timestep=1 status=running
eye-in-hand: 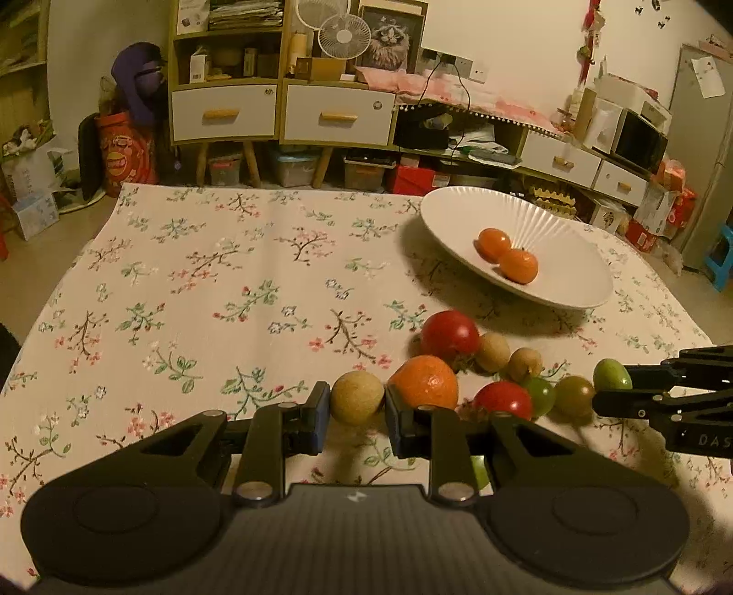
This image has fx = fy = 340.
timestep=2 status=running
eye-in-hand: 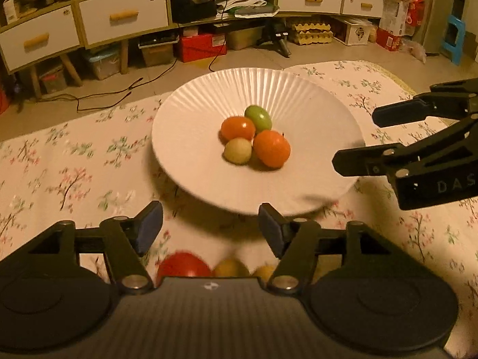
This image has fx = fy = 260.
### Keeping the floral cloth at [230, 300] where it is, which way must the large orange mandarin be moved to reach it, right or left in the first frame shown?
Left.

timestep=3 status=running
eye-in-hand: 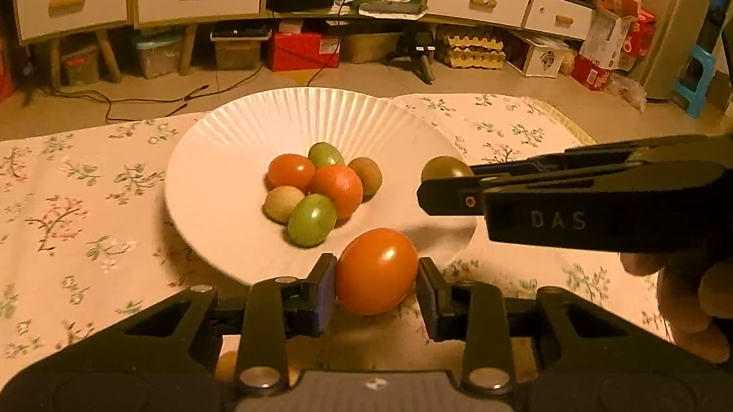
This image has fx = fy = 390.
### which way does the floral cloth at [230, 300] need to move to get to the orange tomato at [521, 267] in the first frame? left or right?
Right.

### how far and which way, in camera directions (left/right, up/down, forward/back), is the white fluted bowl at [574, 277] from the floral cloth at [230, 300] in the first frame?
316 mm to the right, 27 mm up and 58 mm forward.

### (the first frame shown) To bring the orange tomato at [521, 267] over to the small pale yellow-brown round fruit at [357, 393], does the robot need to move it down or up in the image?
Down.

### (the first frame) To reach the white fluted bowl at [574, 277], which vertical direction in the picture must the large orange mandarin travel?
Up.

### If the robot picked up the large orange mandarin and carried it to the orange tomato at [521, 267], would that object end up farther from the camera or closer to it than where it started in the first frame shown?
Farther.

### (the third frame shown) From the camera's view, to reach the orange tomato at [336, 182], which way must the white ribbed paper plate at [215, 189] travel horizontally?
Right.

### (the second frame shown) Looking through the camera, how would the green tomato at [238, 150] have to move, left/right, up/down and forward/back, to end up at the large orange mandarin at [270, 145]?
28 mm to the right, 4 mm up and 11 mm back.

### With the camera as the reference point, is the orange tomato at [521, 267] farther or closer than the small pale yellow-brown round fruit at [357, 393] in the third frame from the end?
Farther.

